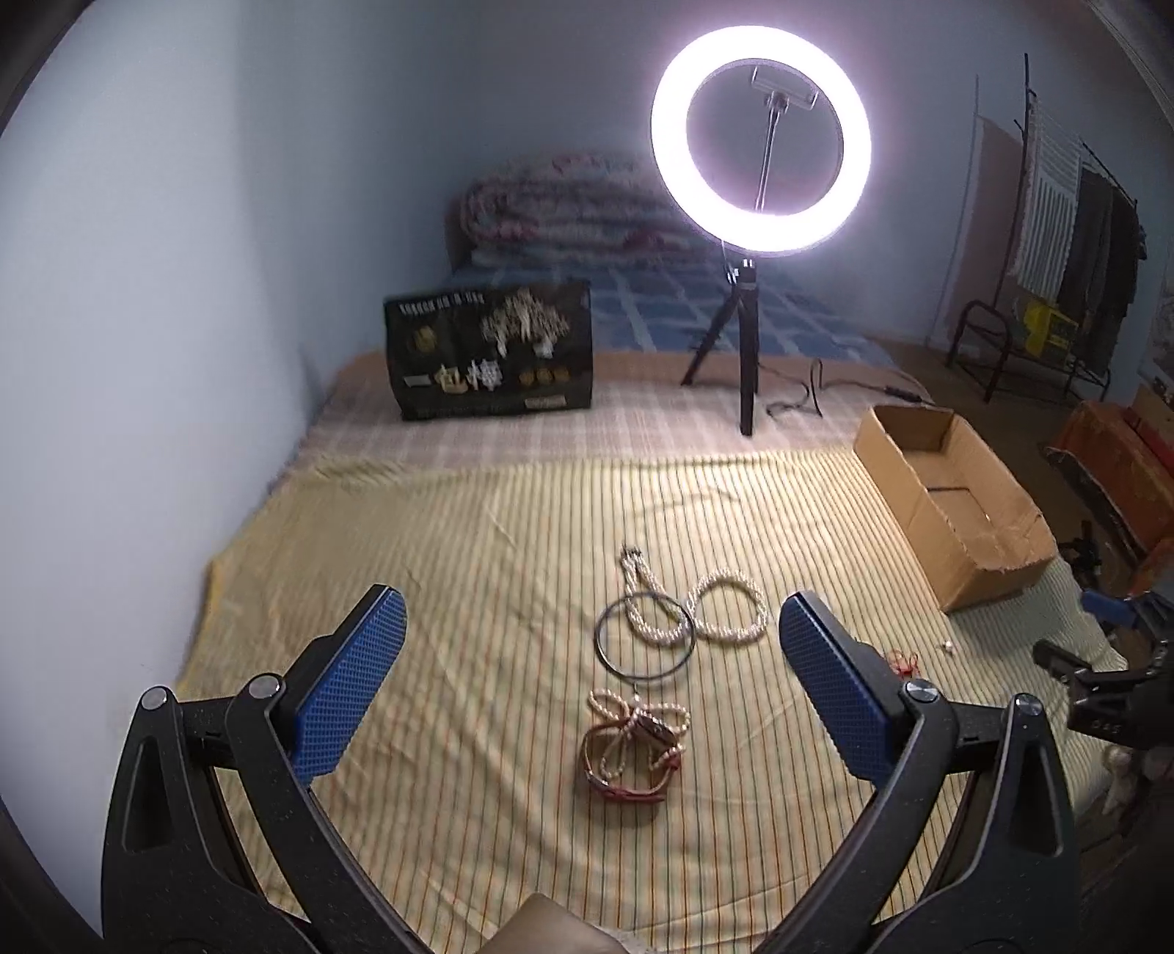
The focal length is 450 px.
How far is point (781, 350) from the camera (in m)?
0.756
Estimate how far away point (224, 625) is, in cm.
26.6
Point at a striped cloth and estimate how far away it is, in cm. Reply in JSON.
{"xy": [458, 796], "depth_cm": 20.8}
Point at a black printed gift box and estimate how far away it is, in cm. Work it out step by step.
Location: (467, 352)
Opposite edges: (485, 288), (495, 414)
Apparent size = sqrt((495 - 485)**2 + (414 - 288)**2) = 126 px
Actual size ~ 14.4 cm
Depth = focal length * actual size / apparent size = 450 * 14.4 / 126 = 51.4 cm
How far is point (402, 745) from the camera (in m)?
0.228
